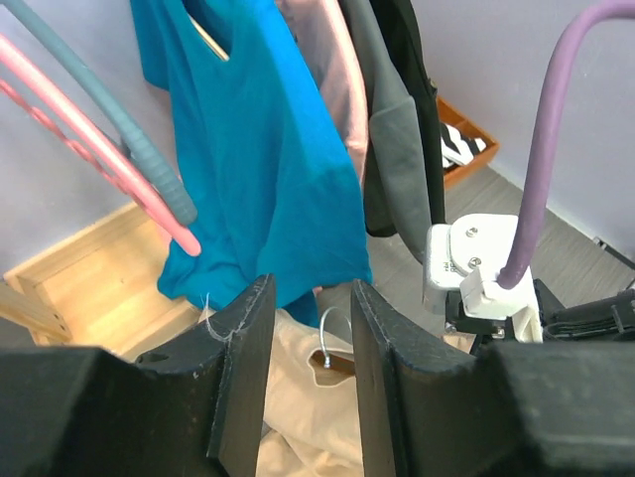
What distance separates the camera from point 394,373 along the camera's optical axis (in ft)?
0.23

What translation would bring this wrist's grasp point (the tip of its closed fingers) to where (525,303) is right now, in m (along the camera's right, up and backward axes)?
(0.081, -0.007, 0.002)

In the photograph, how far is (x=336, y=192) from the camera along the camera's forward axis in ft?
1.03

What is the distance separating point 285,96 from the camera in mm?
273

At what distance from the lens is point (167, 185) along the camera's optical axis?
0.805ft

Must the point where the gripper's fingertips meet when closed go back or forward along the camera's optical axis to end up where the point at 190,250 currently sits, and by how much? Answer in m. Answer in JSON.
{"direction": "forward", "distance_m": 0.125}

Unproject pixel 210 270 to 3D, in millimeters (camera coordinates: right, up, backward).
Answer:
(-165, -47, -599)

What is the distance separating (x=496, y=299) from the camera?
0.476 ft

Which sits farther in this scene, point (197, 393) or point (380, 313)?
point (380, 313)

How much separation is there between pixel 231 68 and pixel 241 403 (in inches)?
12.18

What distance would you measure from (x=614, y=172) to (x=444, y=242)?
69.5 cm

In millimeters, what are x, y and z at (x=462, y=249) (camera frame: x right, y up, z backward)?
(66, -4, -177)

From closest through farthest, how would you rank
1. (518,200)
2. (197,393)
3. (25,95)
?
1. (197,393)
2. (25,95)
3. (518,200)

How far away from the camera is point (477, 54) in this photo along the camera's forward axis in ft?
2.47

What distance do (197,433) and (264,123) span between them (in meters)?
0.29

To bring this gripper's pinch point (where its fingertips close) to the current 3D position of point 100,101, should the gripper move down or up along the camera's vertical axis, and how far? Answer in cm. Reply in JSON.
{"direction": "up", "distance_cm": 9.7}

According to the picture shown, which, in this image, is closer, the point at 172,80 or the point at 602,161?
the point at 172,80

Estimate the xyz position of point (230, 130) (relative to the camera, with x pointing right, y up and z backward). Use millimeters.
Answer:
(-90, 113, -403)

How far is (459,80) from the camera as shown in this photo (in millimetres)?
815

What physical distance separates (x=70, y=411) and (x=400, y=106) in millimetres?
328

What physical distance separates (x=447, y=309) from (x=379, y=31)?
24.0cm

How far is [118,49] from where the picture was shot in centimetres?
55.7

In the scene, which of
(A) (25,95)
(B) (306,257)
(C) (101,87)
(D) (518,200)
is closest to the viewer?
(C) (101,87)

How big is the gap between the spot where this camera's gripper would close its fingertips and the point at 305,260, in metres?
0.24

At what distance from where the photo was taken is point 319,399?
1.535 feet

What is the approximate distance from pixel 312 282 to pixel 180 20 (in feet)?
1.01

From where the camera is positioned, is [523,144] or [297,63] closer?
[297,63]
